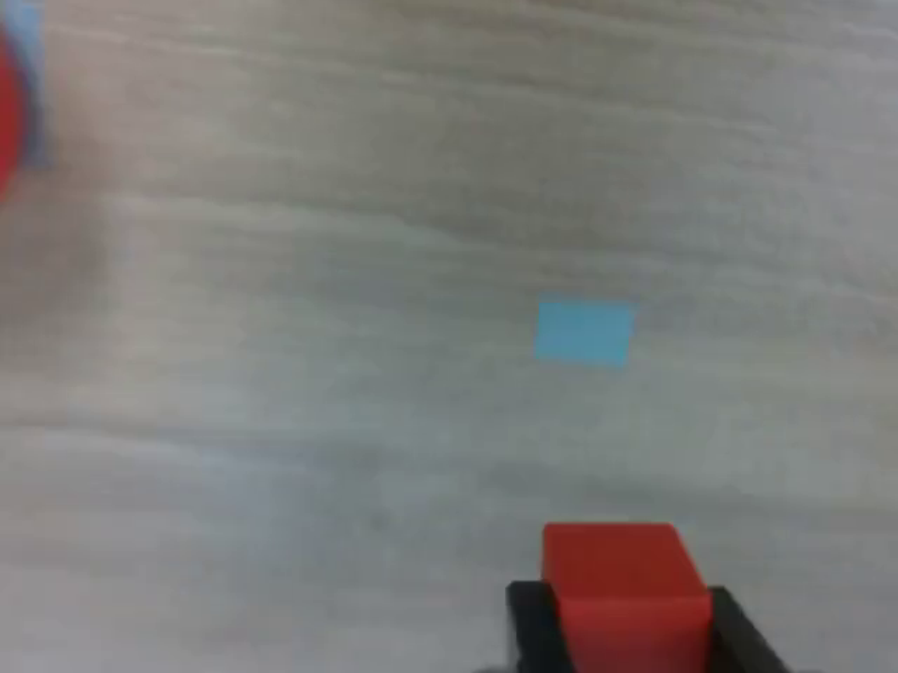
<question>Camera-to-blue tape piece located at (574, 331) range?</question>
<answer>~9.9 inches.</answer>
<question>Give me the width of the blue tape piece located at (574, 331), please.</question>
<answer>~0.7 inches.</answer>
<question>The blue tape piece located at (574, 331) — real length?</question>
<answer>~1.0 inches.</answer>
